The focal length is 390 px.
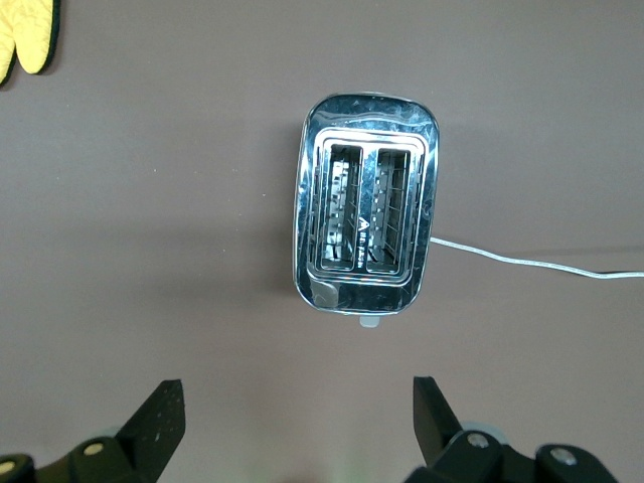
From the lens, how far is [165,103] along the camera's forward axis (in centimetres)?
58.6

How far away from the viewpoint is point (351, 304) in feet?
1.470

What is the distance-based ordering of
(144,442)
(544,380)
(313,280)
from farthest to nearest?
1. (544,380)
2. (313,280)
3. (144,442)

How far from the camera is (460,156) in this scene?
599 millimetres

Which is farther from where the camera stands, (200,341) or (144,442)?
(200,341)

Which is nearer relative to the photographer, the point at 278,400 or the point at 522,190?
the point at 522,190

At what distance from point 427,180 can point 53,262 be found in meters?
0.592

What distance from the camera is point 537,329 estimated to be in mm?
644

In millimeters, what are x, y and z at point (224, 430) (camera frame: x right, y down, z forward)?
(-173, 326, 674)

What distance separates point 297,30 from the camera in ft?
1.872

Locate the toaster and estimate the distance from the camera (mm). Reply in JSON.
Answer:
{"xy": [367, 201], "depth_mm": 433}

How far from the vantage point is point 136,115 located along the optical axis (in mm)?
588

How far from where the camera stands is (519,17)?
567 mm

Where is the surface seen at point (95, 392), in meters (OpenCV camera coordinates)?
(-0.394, 0.257, 0.662)

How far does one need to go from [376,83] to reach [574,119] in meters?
0.307

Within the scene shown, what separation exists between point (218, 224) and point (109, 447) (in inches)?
20.85

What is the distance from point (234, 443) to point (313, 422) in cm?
14.4

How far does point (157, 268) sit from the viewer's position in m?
0.627
